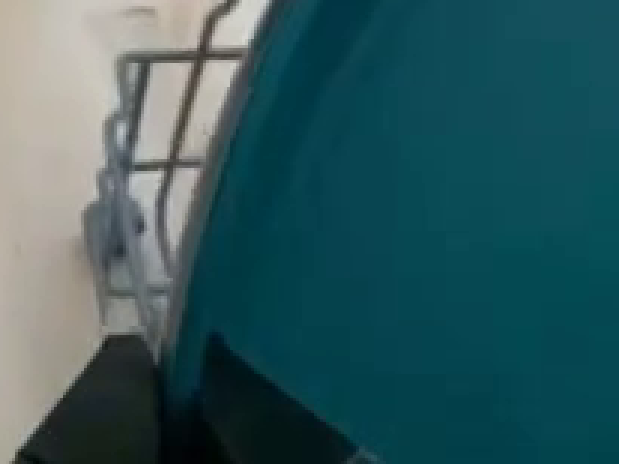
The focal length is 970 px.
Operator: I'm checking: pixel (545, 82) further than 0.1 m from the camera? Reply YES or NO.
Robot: YES
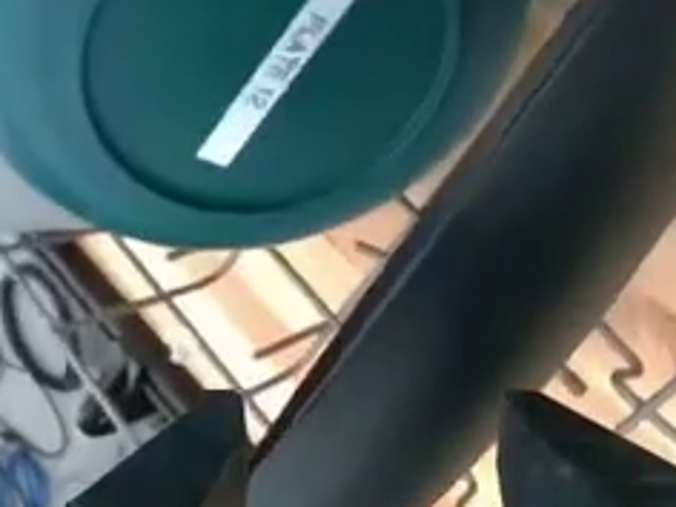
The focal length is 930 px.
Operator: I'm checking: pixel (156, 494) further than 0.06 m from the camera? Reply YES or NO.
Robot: YES
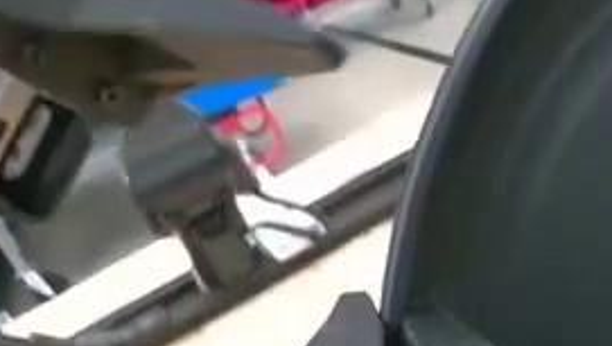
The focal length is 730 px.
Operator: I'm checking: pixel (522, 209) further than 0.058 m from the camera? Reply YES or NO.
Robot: YES
